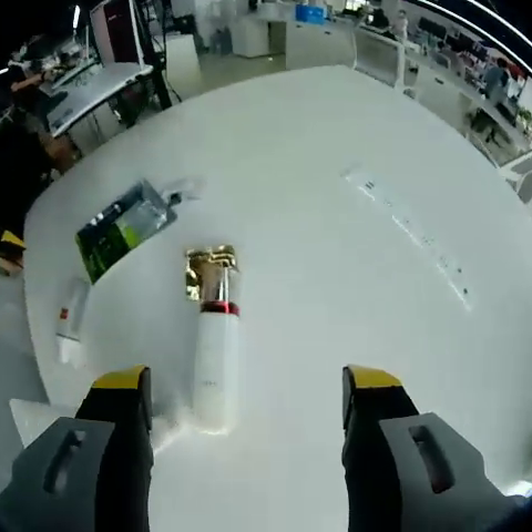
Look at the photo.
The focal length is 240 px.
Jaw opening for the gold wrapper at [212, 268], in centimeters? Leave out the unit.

6.4

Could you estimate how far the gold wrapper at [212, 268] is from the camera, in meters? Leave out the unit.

0.272

